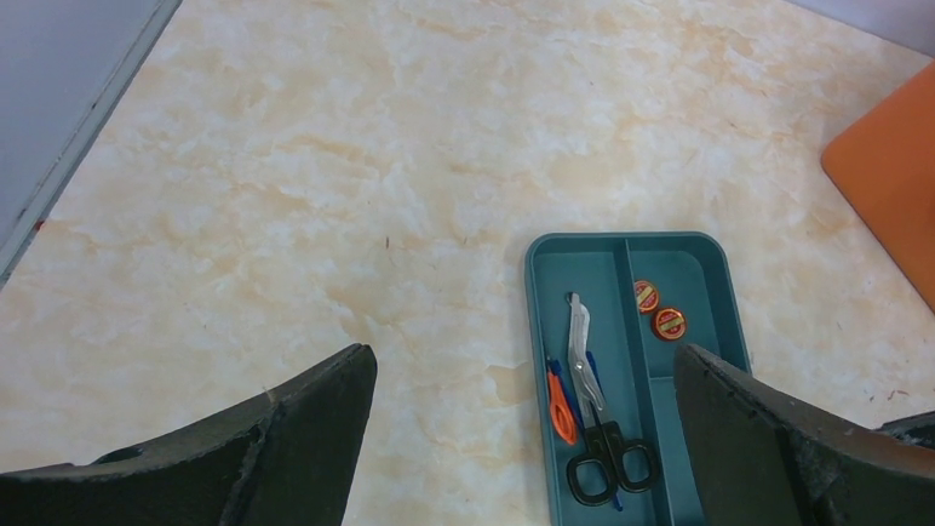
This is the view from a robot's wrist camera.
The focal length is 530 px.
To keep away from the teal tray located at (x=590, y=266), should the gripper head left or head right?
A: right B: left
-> B
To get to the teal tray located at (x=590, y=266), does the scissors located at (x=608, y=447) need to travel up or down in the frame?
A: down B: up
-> B
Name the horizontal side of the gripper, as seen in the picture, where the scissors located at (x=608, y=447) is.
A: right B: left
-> A
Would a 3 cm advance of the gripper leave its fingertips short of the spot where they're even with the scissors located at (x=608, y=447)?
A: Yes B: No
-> A
